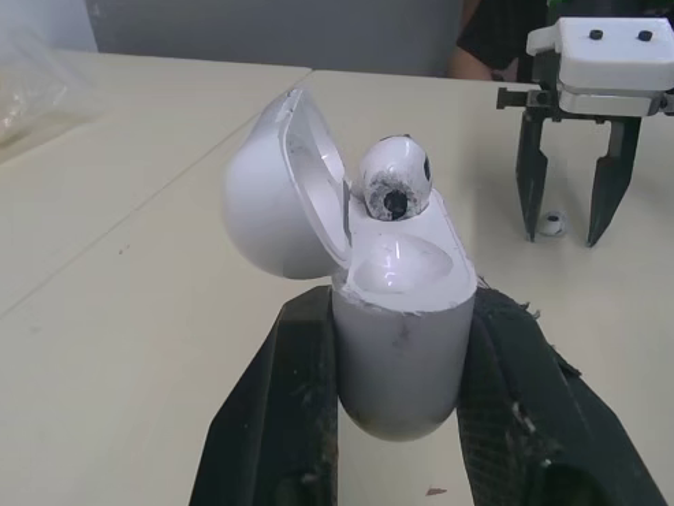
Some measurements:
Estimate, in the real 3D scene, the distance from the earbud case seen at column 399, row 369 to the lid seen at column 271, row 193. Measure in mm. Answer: 30 mm
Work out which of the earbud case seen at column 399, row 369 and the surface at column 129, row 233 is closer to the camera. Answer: the earbud case seen at column 399, row 369
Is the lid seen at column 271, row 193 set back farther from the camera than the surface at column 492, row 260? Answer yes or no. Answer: no
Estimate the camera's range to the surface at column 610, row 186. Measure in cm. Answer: 29.2 cm
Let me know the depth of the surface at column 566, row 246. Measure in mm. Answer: 311 mm
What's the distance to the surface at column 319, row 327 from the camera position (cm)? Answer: 7.4 cm
